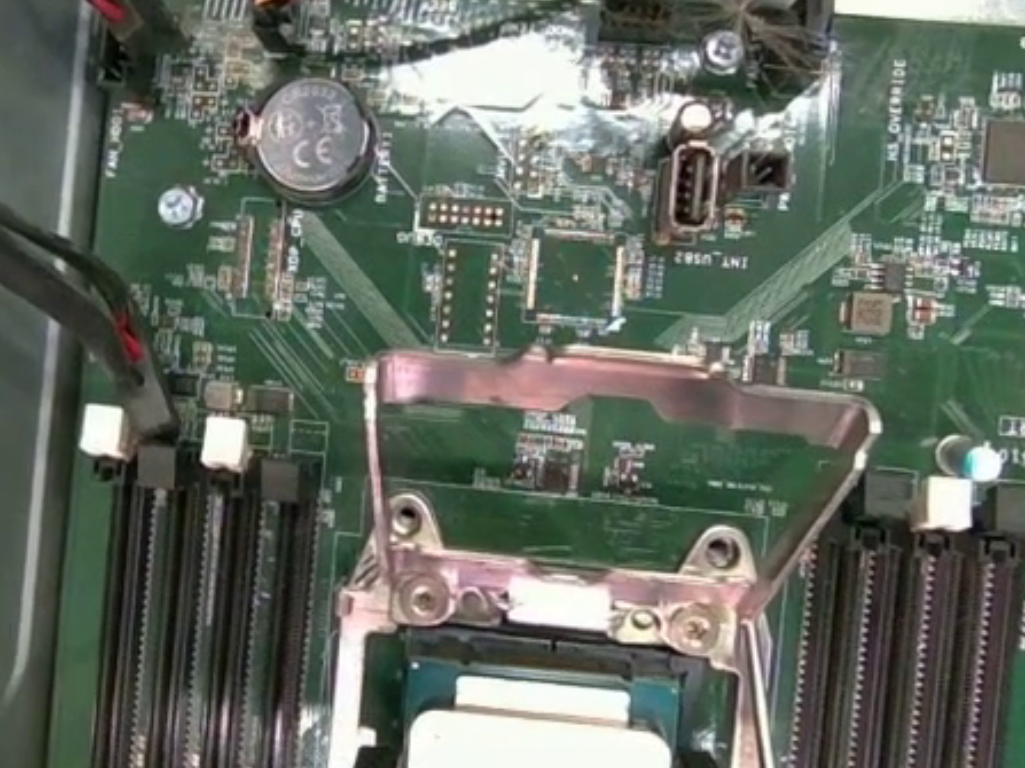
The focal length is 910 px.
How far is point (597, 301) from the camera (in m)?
0.161
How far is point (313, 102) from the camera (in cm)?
15.3
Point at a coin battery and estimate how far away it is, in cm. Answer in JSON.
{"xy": [313, 138], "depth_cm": 15.4}
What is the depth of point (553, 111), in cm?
15.8
